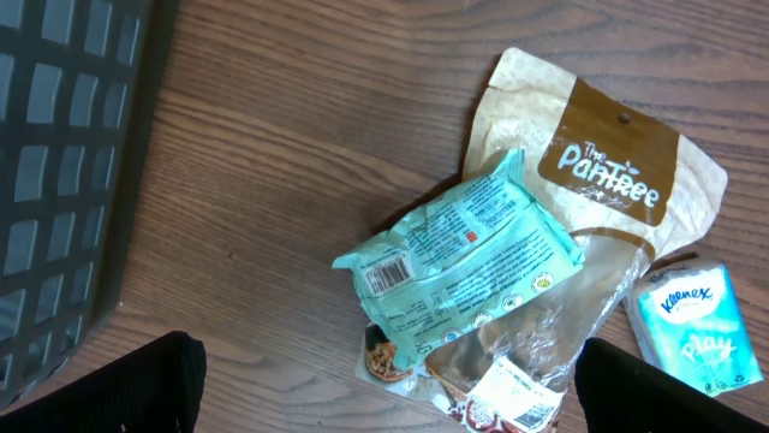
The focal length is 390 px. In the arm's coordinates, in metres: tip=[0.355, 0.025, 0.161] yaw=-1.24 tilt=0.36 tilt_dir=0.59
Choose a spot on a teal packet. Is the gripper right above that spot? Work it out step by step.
Teal packet: at (478, 250)
Where the gripper would land: (406, 250)
Offset right in the picture ≈ 0.040 m
Offset up in the picture ≈ 0.003 m
Picture right, in the arm's axes = (cos(yaw), sin(yaw)) = (cos(-1.24), sin(-1.24)) = (0.325, -0.946)
Picture up, in the arm's axes = (-sin(yaw), cos(yaw)) = (0.946, 0.325)
Move = offset right × picture right + offset up × picture up = 0.040 × (0.325, -0.946) + 0.003 × (0.946, 0.325) = (0.016, -0.037) m
New position = tip + move = (0.355, 0.025) + (0.016, -0.037) = (0.371, -0.012) m
Distance to move = √(0.016² + (-0.037)²) = 0.040 m
Lined up (within 0.02 m)? 0.040 ≥ 0.02, so no
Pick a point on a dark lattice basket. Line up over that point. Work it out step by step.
Dark lattice basket: at (84, 47)
Where the gripper would land: (406, 250)
Offset right in the picture ≈ -0.152 m
Offset up in the picture ≈ 0.103 m
Picture right, in the arm's axes = (cos(yaw), sin(yaw)) = (cos(-1.24), sin(-1.24)) = (0.325, -0.946)
Picture up, in the arm's axes = (-sin(yaw), cos(yaw)) = (0.946, 0.325)
Move = offset right × picture right + offset up × picture up = -0.152 × (0.325, -0.946) + 0.103 × (0.946, 0.325) = (0.048, 0.177) m
New position = tip + move = (0.355, 0.025) + (0.048, 0.177) = (0.403, 0.202) m
Distance to move = √(0.048² + 0.177²) = 0.183 m
Lined up already (within 0.02 m)? 0.183 ≥ 0.02, so no
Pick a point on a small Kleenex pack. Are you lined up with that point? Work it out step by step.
Small Kleenex pack: at (685, 316)
Where the gripper would land: (406, 250)
Offset right in the picture ≈ 0.161 m
Offset up in the picture ≈ -0.035 m
Picture right, in the arm's axes = (cos(yaw), sin(yaw)) = (cos(-1.24), sin(-1.24)) = (0.325, -0.946)
Picture up, in the arm's axes = (-sin(yaw), cos(yaw)) = (0.946, 0.325)
Move = offset right × picture right + offset up × picture up = 0.161 × (0.325, -0.946) + (-0.035) × (0.946, 0.325) = (0.019, -0.164) m
New position = tip + move = (0.355, 0.025) + (0.019, -0.164) = (0.374, -0.139) m
Distance to move = √(0.019² + (-0.164)²) = 0.165 m
Lined up (within 0.02 m)? 0.165 ≥ 0.02, so no
